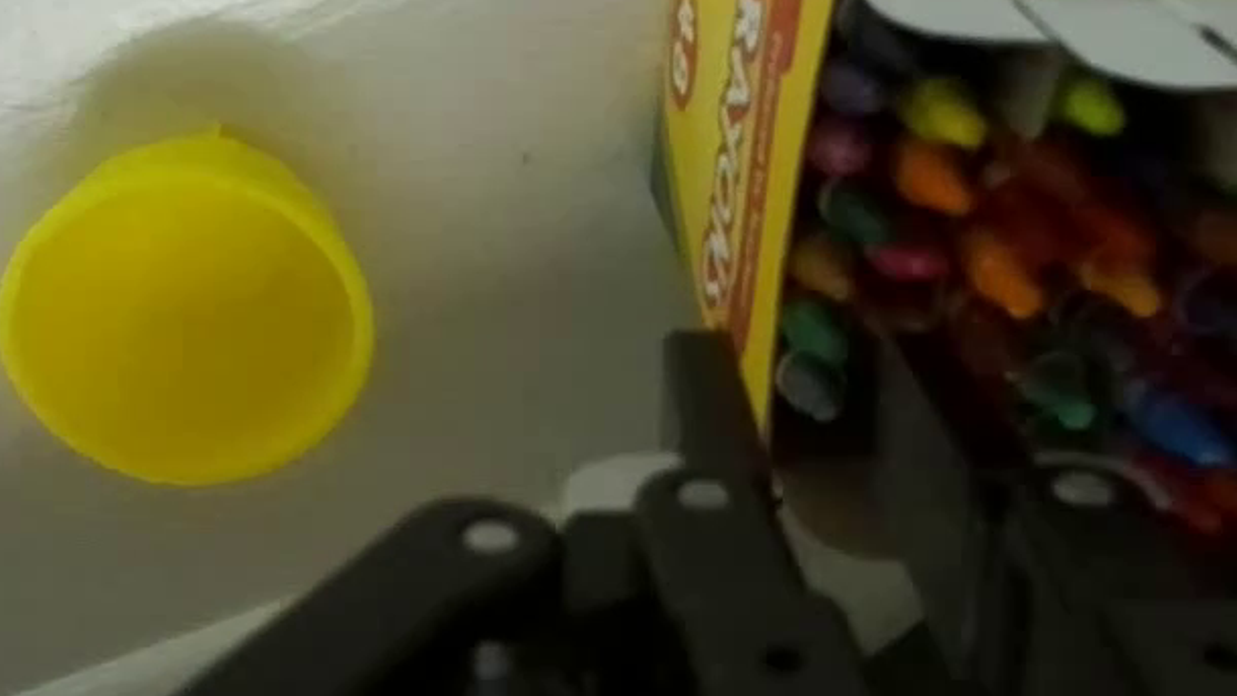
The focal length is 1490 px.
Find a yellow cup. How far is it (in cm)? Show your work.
Location: (183, 289)
Edges: (64, 194), (312, 443)
Size in the image = √((312 − 64)² + (443 − 194)²) = 351 px
Real size ≈ 6.0 cm
Distance from the camera = focal length × real size / size in the image = 1490 × 6.0 / 351 = 25.5 cm
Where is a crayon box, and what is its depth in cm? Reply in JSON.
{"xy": [1067, 141], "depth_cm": 16.8}
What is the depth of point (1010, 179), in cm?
17.5
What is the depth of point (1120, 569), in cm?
11.3
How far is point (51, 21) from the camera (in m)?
0.252
